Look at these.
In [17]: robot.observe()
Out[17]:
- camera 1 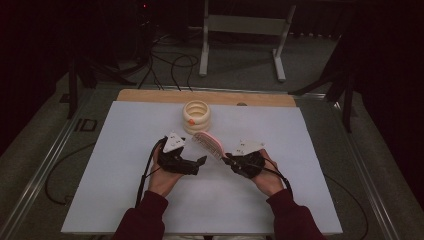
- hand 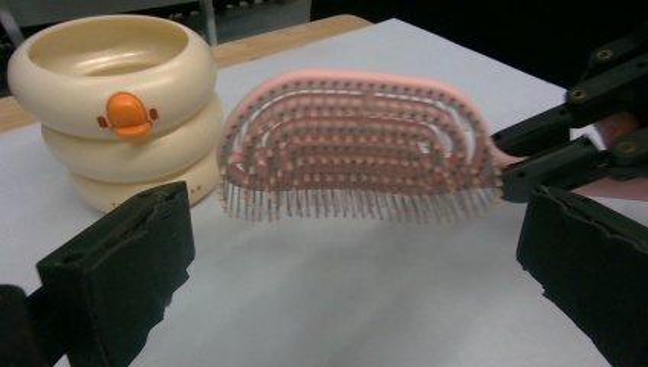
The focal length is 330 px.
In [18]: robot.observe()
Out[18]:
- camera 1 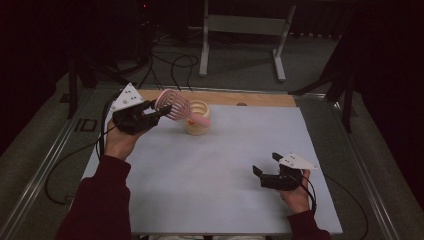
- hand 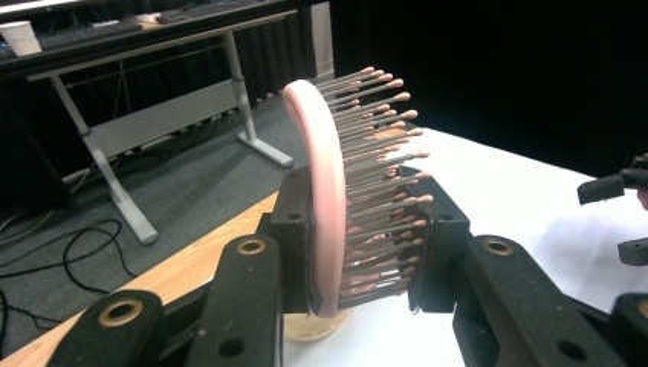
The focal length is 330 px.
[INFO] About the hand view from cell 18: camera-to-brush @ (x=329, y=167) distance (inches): 3
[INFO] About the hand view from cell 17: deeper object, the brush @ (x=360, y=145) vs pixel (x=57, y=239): pixel (x=57, y=239)
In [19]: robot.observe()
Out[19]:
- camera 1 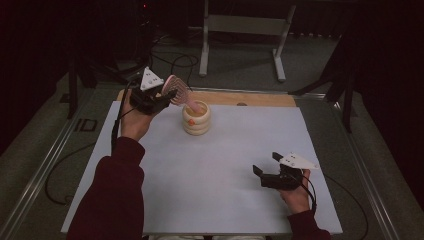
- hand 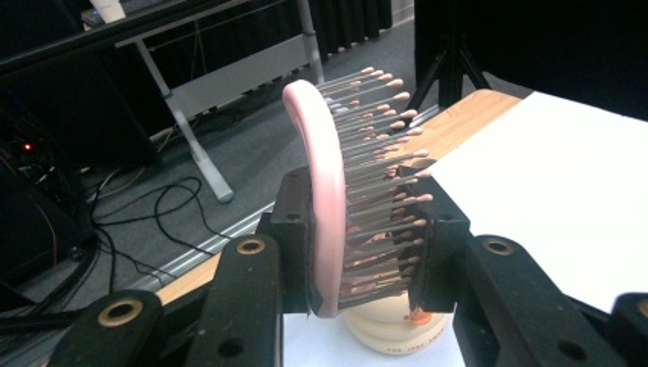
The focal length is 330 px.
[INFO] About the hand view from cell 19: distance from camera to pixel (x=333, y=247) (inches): 3
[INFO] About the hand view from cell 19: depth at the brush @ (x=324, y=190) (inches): 3
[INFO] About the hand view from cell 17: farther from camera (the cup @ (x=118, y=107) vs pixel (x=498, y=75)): pixel (x=498, y=75)
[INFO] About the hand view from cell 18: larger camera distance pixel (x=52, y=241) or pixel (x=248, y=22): pixel (x=52, y=241)
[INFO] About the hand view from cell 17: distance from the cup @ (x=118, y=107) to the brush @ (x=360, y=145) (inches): 5
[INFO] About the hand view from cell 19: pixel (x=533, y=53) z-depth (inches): 43
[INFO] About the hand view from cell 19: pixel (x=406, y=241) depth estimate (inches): 3
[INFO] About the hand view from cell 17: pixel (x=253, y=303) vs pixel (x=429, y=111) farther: pixel (x=253, y=303)
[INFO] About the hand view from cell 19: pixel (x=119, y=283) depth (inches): 48
